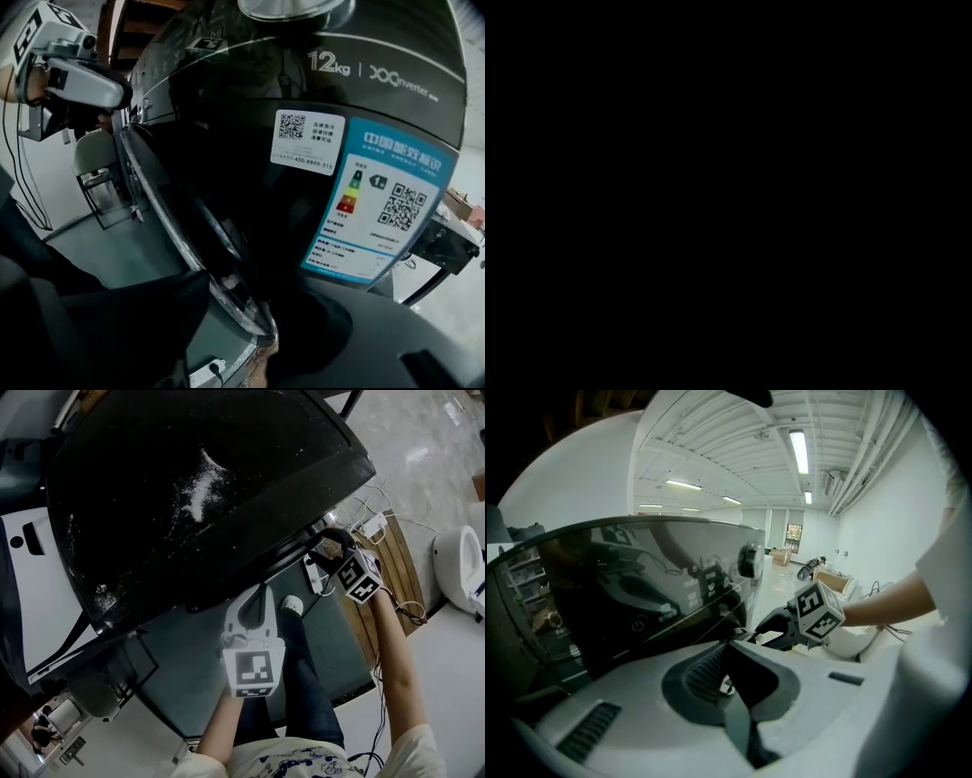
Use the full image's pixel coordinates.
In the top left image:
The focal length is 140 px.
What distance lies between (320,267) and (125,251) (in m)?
1.142

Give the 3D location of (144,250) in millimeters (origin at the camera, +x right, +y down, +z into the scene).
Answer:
(-665, 371, 764)

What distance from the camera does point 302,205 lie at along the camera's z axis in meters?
0.084

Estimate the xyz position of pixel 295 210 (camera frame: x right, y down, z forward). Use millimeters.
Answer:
(36, 11, 88)

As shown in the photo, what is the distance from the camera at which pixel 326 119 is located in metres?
0.061

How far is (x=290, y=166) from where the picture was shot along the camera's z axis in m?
0.081

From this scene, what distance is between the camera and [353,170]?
62mm

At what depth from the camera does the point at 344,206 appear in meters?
0.070

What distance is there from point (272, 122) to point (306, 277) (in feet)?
0.435

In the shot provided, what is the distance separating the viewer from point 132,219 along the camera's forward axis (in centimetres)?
103.2

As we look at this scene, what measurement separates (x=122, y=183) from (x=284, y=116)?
133.2cm

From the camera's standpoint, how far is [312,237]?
0.288 ft

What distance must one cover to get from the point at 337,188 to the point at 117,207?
1.856m

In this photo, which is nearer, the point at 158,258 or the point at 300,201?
the point at 300,201

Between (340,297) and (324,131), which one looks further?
(340,297)

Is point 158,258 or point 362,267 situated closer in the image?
point 362,267

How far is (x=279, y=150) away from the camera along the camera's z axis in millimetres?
82
